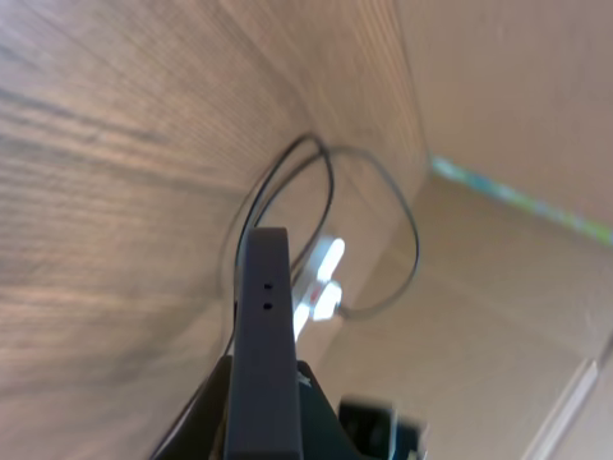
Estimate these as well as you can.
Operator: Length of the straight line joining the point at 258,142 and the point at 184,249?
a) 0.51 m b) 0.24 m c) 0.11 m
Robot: c
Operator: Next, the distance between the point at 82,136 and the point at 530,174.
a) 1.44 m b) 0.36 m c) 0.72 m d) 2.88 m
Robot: c
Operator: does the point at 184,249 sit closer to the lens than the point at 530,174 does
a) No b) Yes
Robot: b
